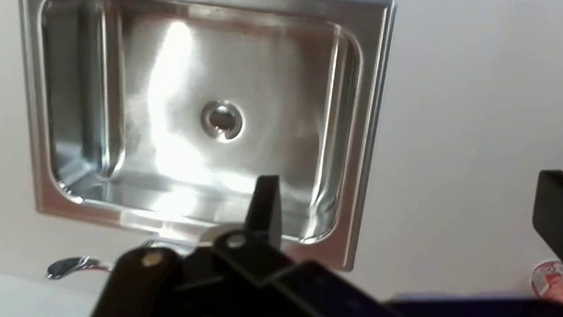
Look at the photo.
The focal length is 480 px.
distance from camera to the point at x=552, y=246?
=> 0.146 m
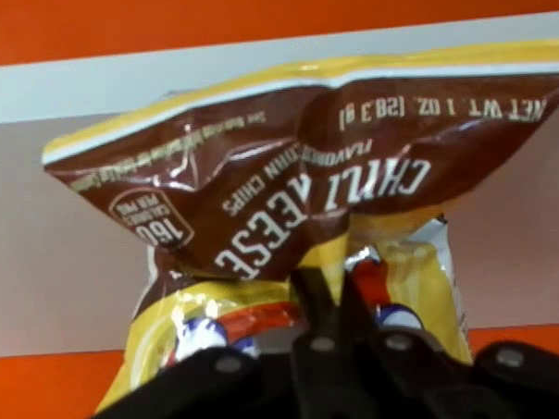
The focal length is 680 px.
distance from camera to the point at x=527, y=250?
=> 0.307 m
